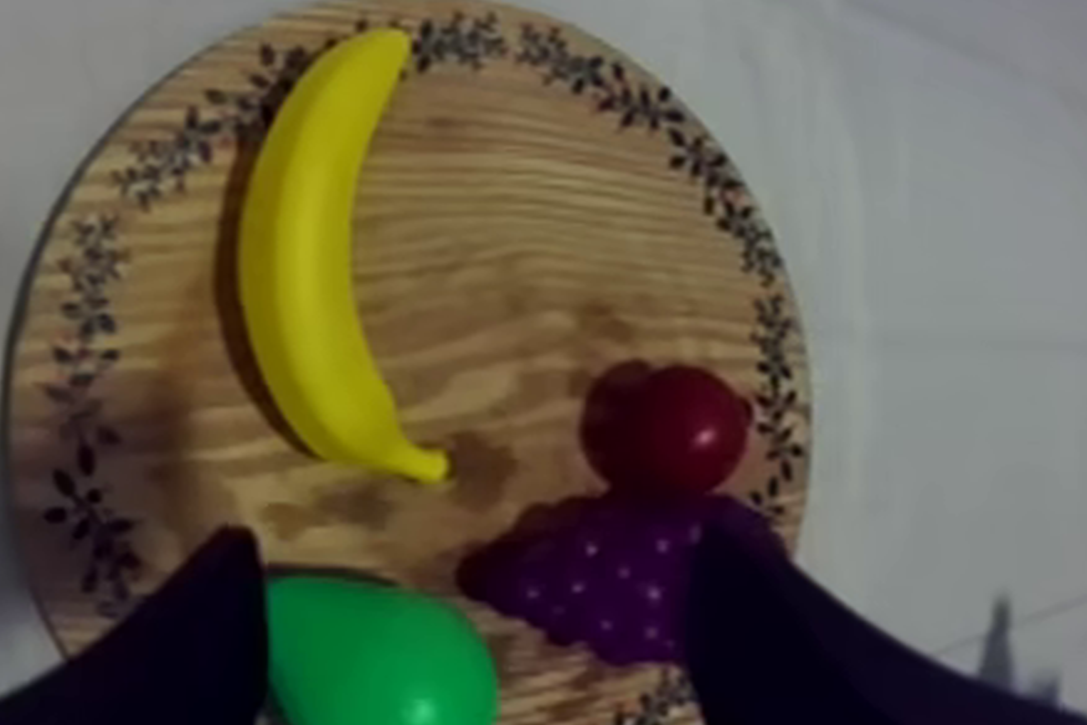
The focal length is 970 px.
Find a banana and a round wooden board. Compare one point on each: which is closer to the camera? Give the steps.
Banana: at (323, 383), depth ≈ 29.8 cm
Round wooden board: at (567, 254), depth ≈ 37.8 cm
Depths: 29.8 < 37.8
Closer to the camera: banana
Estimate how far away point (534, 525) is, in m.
0.365
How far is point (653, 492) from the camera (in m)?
0.359
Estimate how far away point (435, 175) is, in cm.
35.3
